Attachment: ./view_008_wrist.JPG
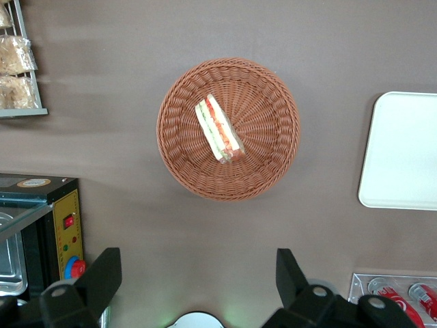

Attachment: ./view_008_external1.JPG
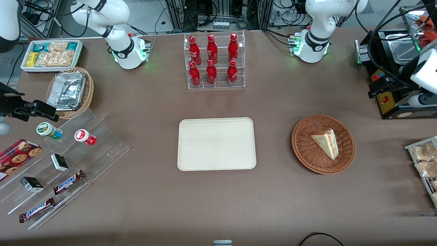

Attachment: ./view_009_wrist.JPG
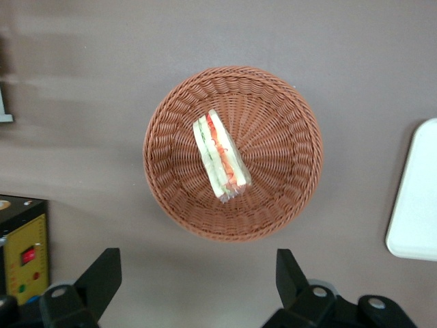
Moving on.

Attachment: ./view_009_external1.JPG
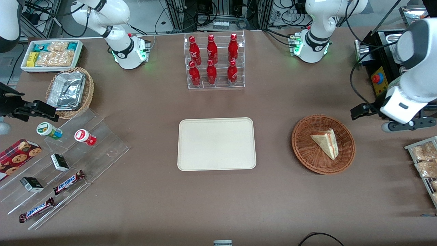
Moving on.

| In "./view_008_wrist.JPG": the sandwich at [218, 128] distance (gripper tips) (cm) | 36 |
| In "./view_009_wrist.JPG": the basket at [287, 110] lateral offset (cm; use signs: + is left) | -12 |
